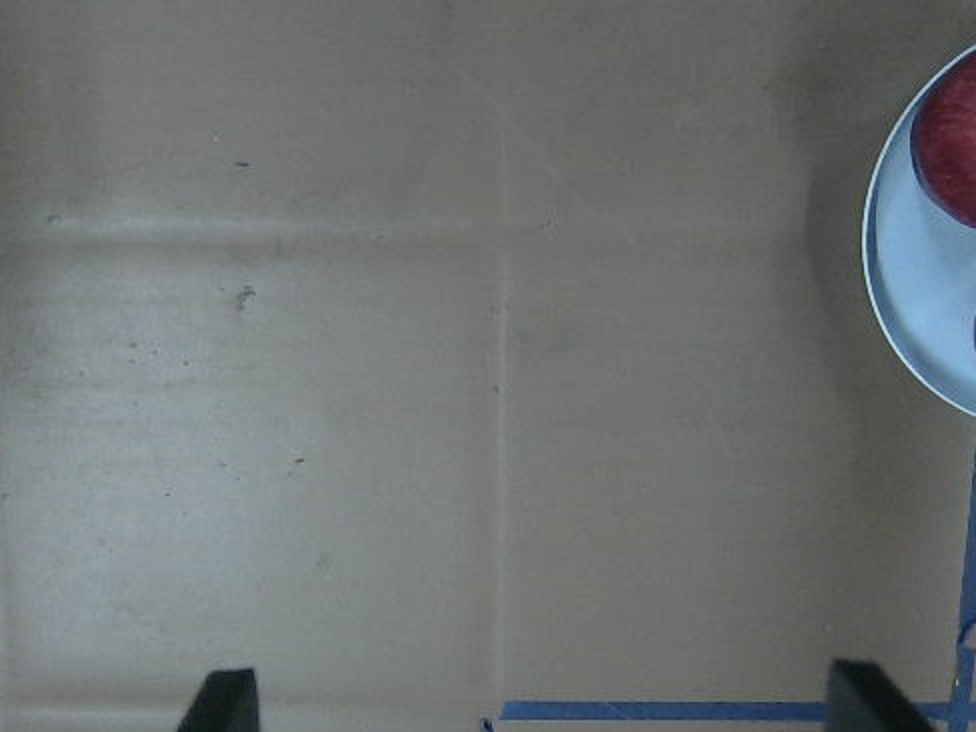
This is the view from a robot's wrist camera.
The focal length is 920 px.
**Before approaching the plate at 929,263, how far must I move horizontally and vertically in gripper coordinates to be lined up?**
right by 19.5 centimeters / up by 7.4 centimeters

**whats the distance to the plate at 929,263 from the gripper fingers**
33.7 centimeters

